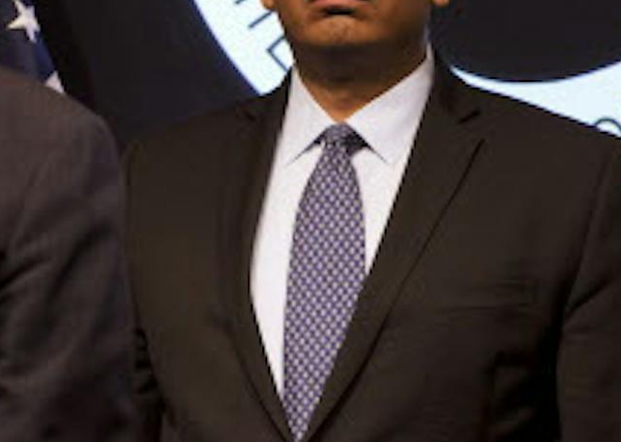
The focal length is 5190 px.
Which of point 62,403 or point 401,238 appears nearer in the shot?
point 62,403

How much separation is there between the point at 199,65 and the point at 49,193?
497 centimetres

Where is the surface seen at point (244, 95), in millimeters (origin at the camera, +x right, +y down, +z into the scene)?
(-127, -241, 9984)

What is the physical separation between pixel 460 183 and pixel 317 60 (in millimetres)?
328

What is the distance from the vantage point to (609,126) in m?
9.52

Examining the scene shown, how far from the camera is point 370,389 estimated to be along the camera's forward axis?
6.86 m

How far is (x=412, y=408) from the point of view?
6831 mm

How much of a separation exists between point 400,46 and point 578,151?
34 cm

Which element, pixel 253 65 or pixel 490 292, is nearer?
pixel 490 292

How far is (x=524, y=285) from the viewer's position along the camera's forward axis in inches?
273

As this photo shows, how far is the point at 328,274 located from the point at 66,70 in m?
3.17

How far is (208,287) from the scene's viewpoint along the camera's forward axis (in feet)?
23.5

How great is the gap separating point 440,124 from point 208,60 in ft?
9.26

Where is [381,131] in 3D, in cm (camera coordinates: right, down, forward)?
(10, -13, 733)

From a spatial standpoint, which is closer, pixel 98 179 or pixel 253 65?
pixel 98 179

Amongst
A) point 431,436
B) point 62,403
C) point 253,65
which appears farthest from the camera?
point 253,65

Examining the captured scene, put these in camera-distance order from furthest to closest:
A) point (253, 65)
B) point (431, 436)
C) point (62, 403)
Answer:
point (253, 65), point (431, 436), point (62, 403)

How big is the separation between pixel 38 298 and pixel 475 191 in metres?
2.15

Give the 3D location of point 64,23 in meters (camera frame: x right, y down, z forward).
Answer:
(-0.49, -0.39, 10.21)

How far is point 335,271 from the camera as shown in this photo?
23.3ft

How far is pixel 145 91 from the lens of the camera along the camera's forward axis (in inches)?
399

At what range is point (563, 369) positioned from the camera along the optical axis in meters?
6.93

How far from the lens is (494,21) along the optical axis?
975 centimetres
